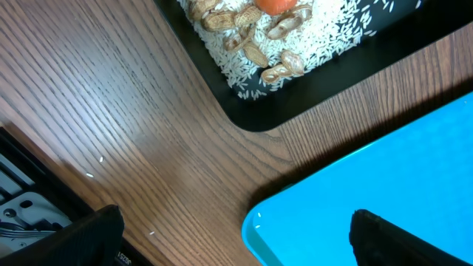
[request] Would moving the gripper 0.042 meters in its pointing direction leave it still before the black tray at (x=244, y=117)? Return a boolean.
[reply] True
[request] What's the tool-frame vertical offset between the gripper's line and the black tray at (x=244, y=117)?
[reply] Up: 0.002 meters.
